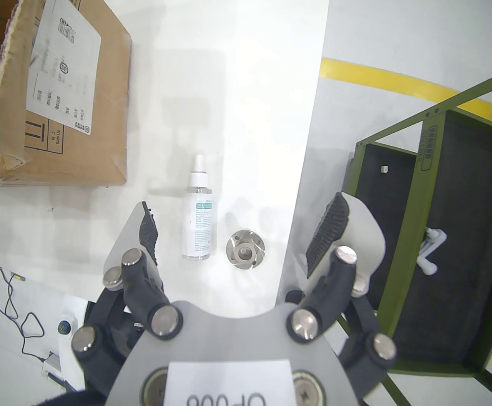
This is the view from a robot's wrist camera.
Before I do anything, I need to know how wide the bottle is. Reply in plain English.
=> The physical width of the bottle comes out to 36 mm.
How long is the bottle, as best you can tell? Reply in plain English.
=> Measured along its longest side, the bottle is about 144 mm.
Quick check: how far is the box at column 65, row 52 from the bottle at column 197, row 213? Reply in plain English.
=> Taking depth into account, the box at column 65, row 52 and the bottle at column 197, row 213 are 219 mm apart.
